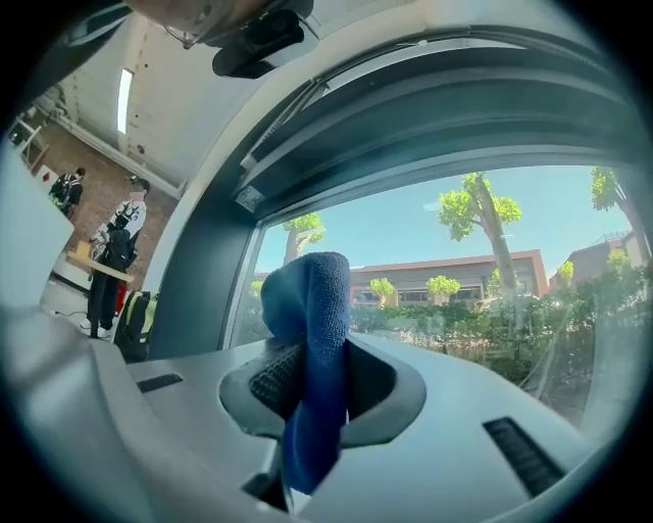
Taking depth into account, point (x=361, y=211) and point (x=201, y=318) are 30 cm apart.
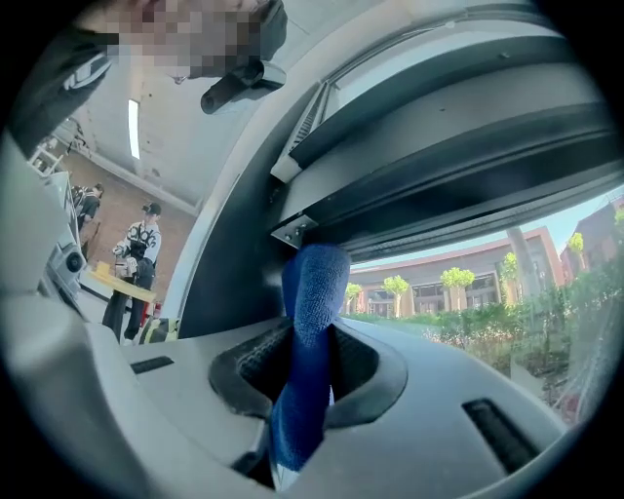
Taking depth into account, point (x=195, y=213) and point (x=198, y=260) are 391 cm apart.
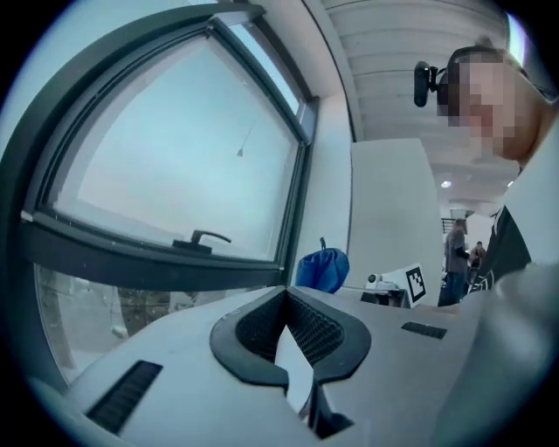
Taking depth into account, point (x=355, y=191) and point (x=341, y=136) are 45 cm apart.
